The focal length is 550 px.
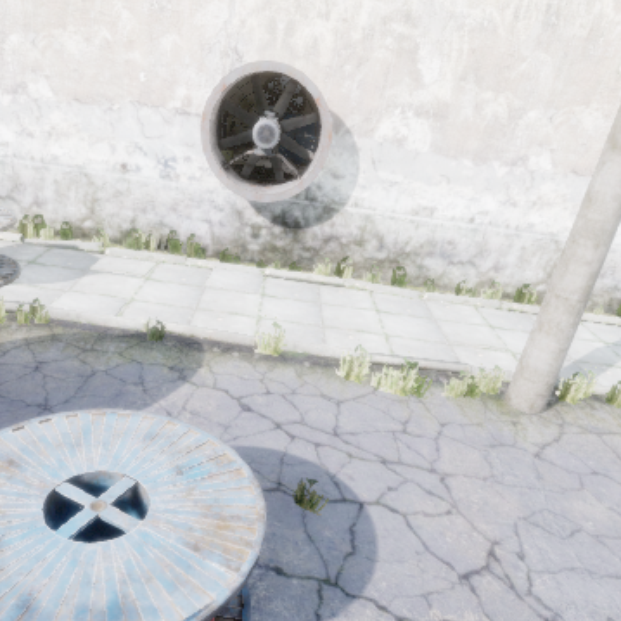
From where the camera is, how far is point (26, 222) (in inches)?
406

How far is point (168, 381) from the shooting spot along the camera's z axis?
6378mm

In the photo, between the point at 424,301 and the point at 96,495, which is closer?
the point at 96,495

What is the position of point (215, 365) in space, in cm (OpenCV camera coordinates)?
(-123, 72, 692)

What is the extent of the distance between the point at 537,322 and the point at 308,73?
5.83m

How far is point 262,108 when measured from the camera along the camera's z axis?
10370mm

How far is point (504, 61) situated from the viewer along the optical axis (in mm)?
9986

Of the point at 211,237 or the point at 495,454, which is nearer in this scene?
the point at 495,454

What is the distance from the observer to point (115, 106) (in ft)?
32.7

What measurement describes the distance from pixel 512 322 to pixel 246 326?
5.02 metres

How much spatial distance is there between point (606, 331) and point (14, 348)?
995cm

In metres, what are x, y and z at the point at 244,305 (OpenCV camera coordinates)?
(-1.10, -0.05, 8.99)

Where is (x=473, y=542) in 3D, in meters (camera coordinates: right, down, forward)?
(1.39, 2.03, 4.77)

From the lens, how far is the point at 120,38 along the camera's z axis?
9590mm

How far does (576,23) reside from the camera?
32.3 ft

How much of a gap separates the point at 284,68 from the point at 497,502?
7283 mm

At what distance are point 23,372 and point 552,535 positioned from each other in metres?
5.69

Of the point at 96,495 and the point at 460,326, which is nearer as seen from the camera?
the point at 96,495

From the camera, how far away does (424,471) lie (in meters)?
5.61

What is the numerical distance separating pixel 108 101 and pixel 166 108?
1050 millimetres

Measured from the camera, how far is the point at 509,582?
4.42 meters

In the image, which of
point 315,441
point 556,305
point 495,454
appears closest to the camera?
point 315,441

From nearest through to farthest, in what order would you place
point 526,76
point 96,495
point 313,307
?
1. point 96,495
2. point 313,307
3. point 526,76
